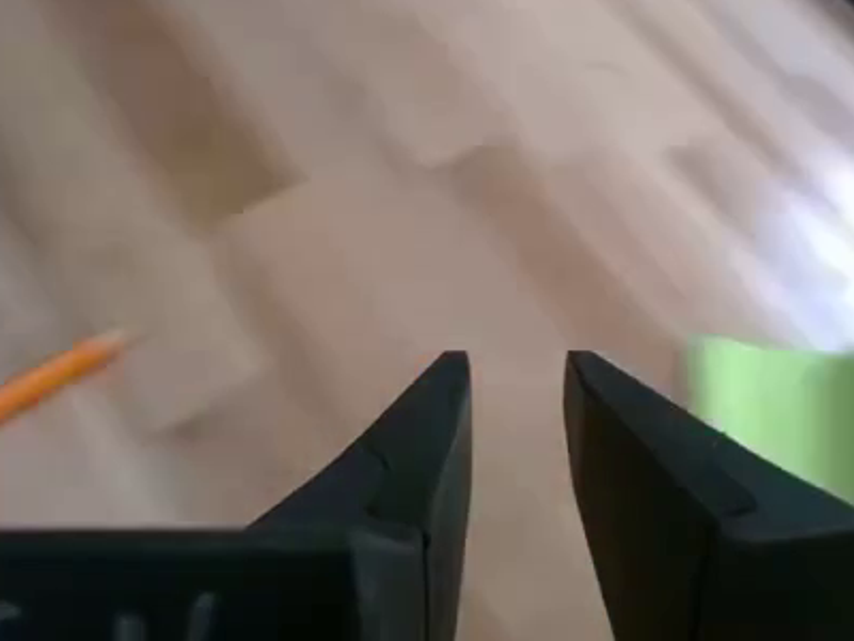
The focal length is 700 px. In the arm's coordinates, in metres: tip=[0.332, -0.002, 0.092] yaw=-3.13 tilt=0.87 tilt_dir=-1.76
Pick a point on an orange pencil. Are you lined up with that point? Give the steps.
Orange pencil: pixel (24, 392)
Going straight down, the gripper lands at: (419, 489)
Gap right in the image ≈ -0.108 m
Gap up in the image ≈ 0.018 m
Image right, in the arm's axes = (cos(yaw), sin(yaw)) = (cos(-3.13), sin(-3.13)) = (-1.000, -0.012)
Image up, in the arm's axes = (-sin(yaw), cos(yaw)) = (0.012, -1.000)
Move = gap right × image right + gap up × image up = -0.108 × (-1.000, -0.012) + 0.018 × (0.012, -1.000) = (0.108, -0.017) m
Goal = tip + move = (0.332, -0.002) + (0.108, -0.017) = (0.440, -0.019) m
Distance to move = √(0.108² + (-0.017)²) = 0.109 m
Lined up (within 0.02 m)? 0.109 ≥ 0.02, so no
